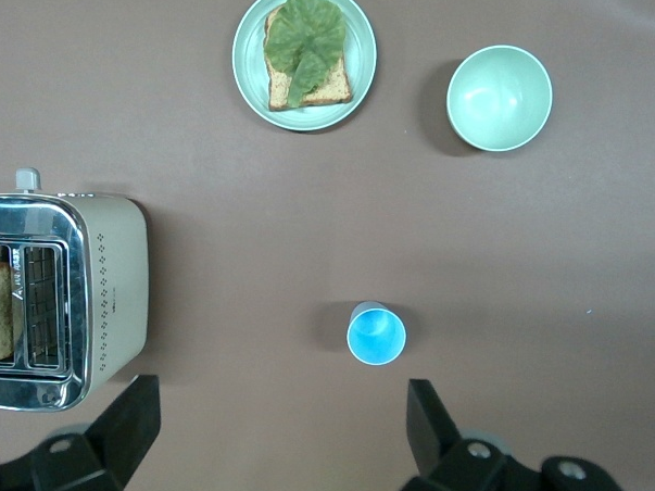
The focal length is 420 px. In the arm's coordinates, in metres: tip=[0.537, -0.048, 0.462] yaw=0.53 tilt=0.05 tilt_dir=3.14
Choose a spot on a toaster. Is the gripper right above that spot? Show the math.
Toaster: at (74, 248)
Going straight down, the gripper lands at: (317, 264)
Offset right in the picture: about -0.260 m
Offset up in the picture: about 0.043 m
Picture right, in the arm's axes = (cos(yaw), sin(yaw)) = (cos(0.53), sin(0.53)) = (0.863, 0.506)
Picture up, in the arm's axes = (-sin(yaw), cos(yaw)) = (-0.506, 0.863)
Move = offset right * picture right + offset up * picture up = -0.260 * (0.863, 0.506) + 0.043 * (-0.506, 0.863) = (-0.246, -0.094) m
New position = tip + move = (0.537, -0.048) + (-0.246, -0.094) = (0.291, -0.142) m
Distance to move = sqrt((-0.246)^2 + (-0.094)^2) = 0.263 m
Lined up (within 0.02 m)? 0.263 >= 0.02, so no
